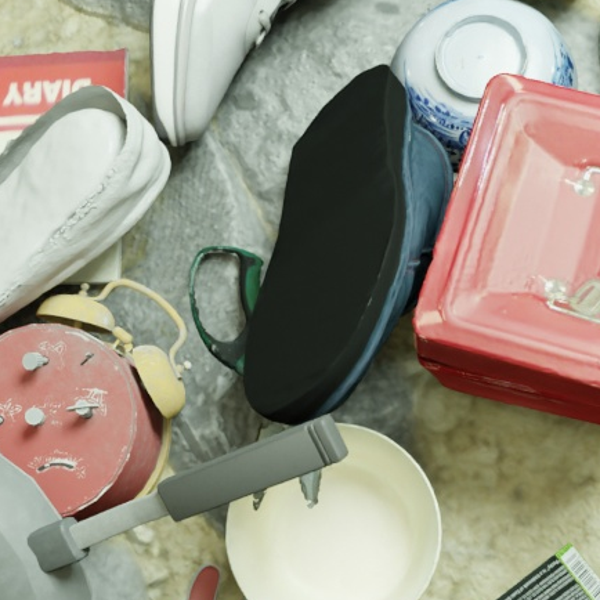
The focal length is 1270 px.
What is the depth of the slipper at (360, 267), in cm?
67.5
